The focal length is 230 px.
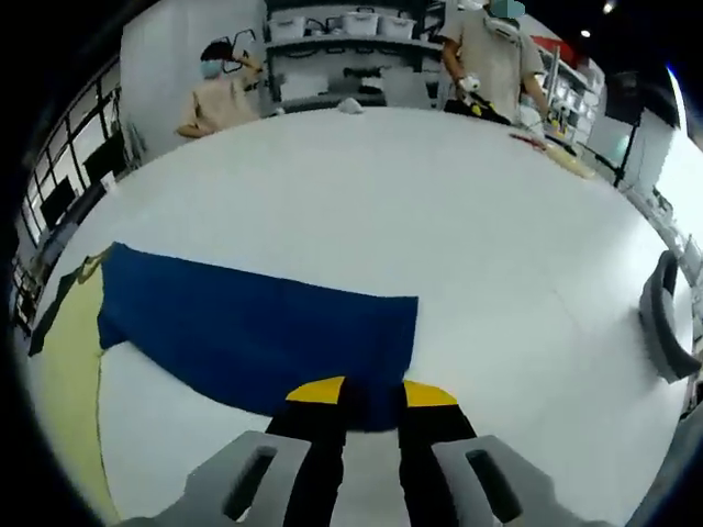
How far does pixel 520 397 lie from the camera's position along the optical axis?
0.347 feet

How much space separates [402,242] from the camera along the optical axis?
0.193 meters

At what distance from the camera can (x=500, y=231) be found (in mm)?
208

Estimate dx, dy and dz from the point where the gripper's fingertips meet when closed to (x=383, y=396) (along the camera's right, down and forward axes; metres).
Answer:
(-0.001, 0.007, -0.022)

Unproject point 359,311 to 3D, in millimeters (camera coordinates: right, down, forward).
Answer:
(-2, 23, 142)

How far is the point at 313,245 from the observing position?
0.191 metres

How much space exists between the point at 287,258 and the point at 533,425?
0.714 feet

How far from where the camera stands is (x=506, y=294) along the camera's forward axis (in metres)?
0.157

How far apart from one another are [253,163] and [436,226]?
0.313m

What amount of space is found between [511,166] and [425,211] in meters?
0.285

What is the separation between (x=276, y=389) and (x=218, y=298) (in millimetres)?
82

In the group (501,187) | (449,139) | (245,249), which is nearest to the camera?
(245,249)

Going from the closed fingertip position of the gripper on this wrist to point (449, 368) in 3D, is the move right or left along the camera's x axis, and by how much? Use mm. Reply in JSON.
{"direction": "right", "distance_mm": 40}

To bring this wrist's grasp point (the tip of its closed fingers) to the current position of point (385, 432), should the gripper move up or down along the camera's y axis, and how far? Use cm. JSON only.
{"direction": "down", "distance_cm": 2.7}

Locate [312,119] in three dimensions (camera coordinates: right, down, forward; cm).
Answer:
(-14.1, -42.8, 52.9)

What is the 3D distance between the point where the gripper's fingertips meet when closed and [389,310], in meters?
0.036

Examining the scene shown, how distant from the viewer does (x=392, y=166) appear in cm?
29.5

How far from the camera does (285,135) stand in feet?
1.398

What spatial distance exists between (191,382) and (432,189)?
11.63 inches

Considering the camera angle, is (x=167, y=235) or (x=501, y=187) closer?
(x=167, y=235)

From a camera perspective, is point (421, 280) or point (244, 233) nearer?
point (421, 280)

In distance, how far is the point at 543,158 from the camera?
434mm

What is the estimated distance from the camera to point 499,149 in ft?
1.328

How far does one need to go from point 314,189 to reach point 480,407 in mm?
260

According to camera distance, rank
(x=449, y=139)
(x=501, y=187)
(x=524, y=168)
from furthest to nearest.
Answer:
(x=449, y=139), (x=524, y=168), (x=501, y=187)

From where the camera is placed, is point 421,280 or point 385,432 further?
point 421,280

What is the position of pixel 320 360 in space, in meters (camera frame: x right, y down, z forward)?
(-0.024, 0.048, 0.121)
